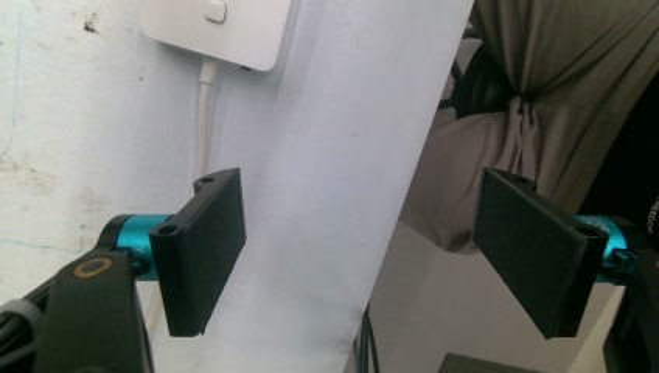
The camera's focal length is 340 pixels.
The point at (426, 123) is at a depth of 28 cm.
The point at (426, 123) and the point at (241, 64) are 15 cm apart.
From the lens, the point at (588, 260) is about 7 cm away.
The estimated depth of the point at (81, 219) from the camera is 26 cm.
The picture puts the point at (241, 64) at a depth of 22 cm.
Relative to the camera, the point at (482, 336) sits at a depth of 118 cm.
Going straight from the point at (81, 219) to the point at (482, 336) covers 127 cm.
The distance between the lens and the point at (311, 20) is 25 cm.
